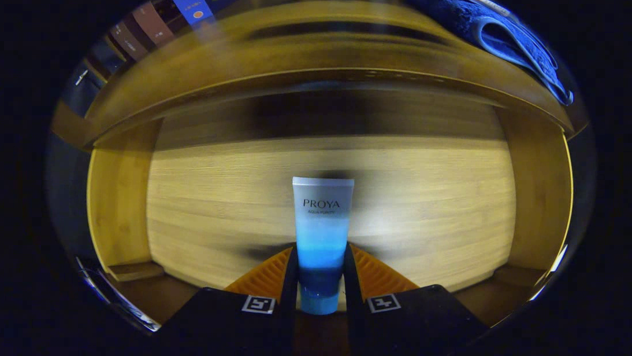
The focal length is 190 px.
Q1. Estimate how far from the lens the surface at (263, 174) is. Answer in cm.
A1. approx. 15.7 centimetres

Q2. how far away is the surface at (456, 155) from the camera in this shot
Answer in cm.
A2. approx. 13.8 centimetres

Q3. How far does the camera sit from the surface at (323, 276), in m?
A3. approx. 0.114 metres

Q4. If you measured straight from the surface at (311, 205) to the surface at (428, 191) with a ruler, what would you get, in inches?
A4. approx. 4.0 inches

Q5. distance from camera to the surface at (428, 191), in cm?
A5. approx. 13.8 centimetres

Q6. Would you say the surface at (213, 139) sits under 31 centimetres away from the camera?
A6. yes

